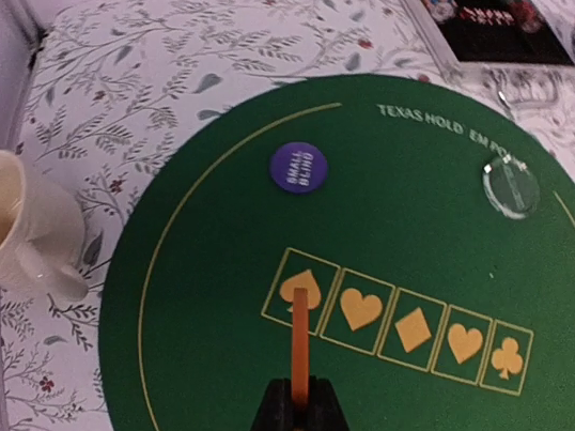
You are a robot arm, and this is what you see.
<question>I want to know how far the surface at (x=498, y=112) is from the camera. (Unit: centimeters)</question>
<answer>It's 32.9 cm away.</answer>
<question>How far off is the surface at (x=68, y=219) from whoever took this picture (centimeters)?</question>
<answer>Its depth is about 25.3 cm.</answer>
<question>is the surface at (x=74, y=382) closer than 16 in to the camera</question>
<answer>Yes.</answer>
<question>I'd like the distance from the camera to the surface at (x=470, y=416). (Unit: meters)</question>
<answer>Its depth is about 0.230 m.</answer>
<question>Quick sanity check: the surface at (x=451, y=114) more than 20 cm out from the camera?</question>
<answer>Yes.</answer>
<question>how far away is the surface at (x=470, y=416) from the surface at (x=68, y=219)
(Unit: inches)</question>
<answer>The distance is about 13.8 in.</answer>
